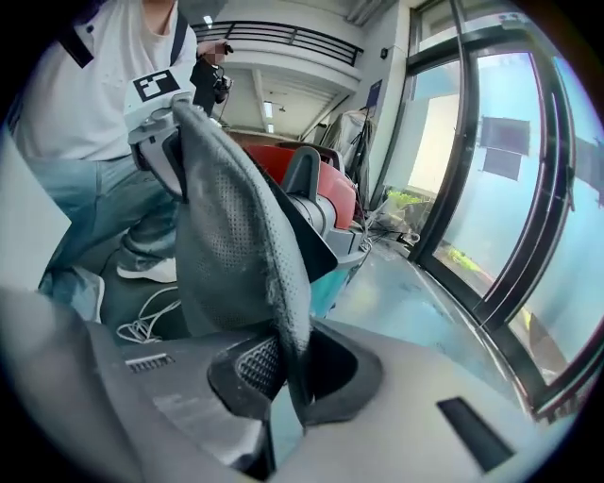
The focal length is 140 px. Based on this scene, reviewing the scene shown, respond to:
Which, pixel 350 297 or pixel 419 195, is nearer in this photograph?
pixel 350 297

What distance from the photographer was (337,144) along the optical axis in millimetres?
1419

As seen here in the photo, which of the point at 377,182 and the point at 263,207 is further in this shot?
the point at 377,182

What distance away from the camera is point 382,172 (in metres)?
1.564

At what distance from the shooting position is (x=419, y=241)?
1055 mm

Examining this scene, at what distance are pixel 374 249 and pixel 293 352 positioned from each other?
1.210 meters

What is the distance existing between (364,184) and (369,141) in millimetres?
516

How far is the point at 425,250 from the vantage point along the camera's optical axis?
1.036 meters

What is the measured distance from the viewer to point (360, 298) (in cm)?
58.3

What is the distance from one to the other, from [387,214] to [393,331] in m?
1.186

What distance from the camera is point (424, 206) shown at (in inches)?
43.57

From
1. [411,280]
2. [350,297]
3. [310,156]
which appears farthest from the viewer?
[411,280]

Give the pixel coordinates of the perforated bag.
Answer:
(235, 245)

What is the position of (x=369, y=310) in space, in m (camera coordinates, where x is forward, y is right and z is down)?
(0.526, 0.272, 0.271)

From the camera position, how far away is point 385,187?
5.155 ft

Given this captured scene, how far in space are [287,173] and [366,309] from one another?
592mm

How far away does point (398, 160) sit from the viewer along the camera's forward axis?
1363 millimetres

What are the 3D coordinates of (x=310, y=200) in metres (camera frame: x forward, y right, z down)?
(0.138, 0.008, -0.044)
